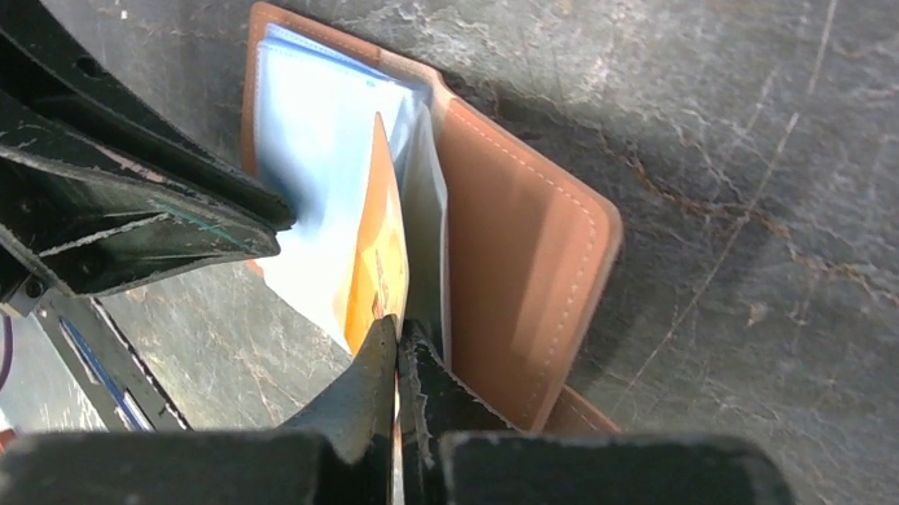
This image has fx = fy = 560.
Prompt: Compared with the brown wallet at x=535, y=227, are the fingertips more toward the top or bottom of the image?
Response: bottom

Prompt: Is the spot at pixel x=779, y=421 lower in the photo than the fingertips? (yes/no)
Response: yes

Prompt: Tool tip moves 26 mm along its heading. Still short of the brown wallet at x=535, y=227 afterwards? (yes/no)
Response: no

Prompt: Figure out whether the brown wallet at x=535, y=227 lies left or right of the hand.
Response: right

